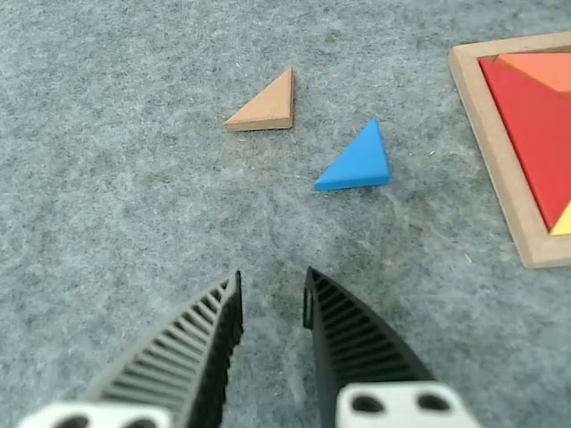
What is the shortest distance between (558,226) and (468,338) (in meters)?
0.059

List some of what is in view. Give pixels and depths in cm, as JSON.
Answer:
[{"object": "light blue triangle", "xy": [357, 160], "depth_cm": 18.8}]

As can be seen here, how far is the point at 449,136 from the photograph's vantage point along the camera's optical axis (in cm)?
19.9

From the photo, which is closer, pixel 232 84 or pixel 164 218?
pixel 164 218

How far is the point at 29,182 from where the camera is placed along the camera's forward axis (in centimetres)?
20.9

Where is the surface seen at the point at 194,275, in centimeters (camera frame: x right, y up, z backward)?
(-3.9, -2.7, -17.9)

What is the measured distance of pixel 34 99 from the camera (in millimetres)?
235

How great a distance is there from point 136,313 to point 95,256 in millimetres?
36

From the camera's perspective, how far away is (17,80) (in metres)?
0.243

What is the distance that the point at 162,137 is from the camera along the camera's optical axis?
0.704 feet

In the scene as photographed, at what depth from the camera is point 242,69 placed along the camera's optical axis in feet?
0.761

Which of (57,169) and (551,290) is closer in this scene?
(551,290)

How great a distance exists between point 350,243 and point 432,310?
0.141 feet

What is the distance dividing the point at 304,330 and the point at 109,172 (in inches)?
5.01

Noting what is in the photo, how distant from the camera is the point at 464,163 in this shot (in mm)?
192

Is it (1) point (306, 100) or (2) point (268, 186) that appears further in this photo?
(1) point (306, 100)

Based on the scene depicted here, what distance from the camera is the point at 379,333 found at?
0.325 feet

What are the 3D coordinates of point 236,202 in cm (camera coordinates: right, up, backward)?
(-2.2, 0.6, -19.3)
